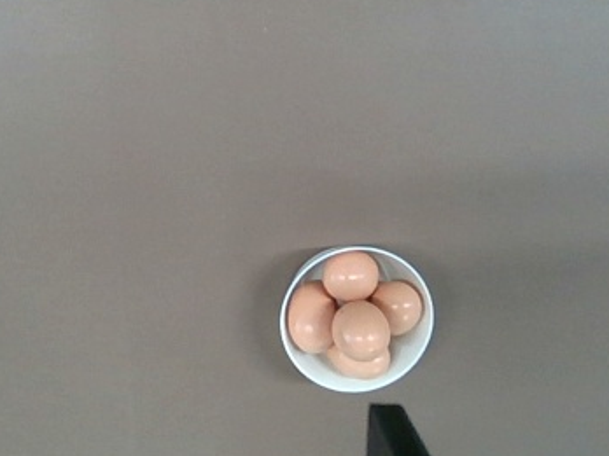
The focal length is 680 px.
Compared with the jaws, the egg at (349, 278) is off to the right.
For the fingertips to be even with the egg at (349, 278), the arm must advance 33.8 cm.
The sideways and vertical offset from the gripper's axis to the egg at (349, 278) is 11.1 cm to the right and 6.0 cm down.
